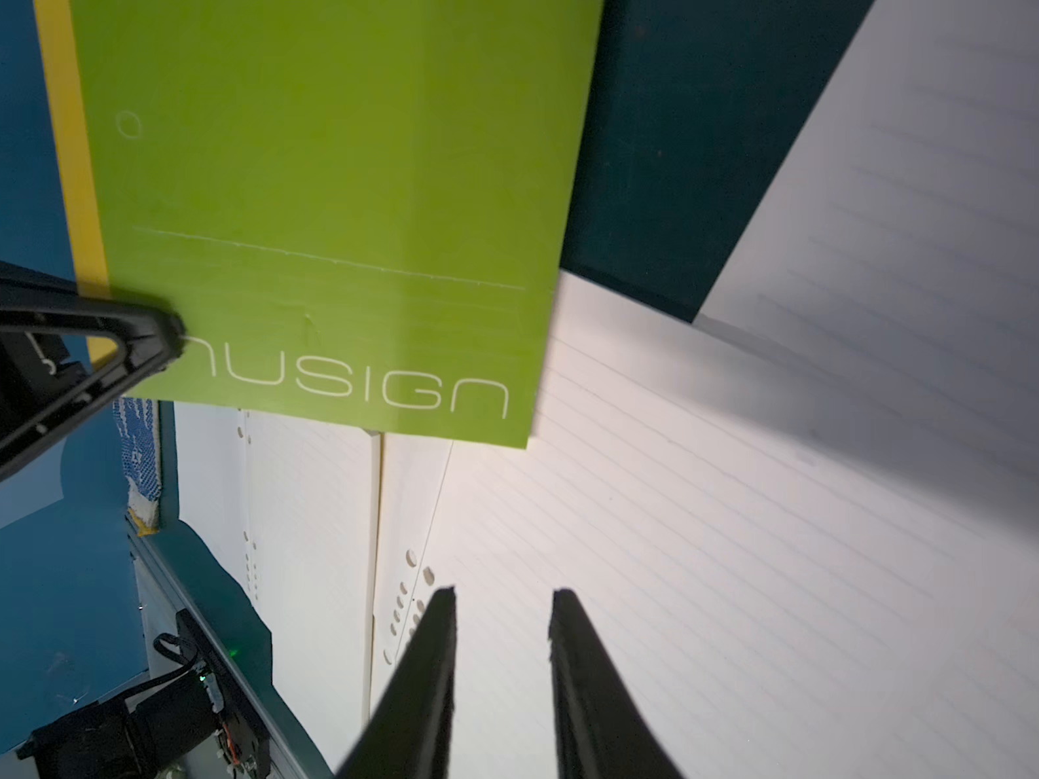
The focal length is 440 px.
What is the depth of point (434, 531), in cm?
20.7
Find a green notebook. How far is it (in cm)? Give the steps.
Location: (317, 162)
Opposite edges: (69, 222), (564, 222)
Size in the image = 564 − 69 = 495 px
Real size ≈ 15.0 cm
Depth = focal length × real size ÷ size in the image = 440 × 15.0 ÷ 495 = 13.3 cm
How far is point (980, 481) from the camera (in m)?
0.093
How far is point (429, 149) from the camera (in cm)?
13.0
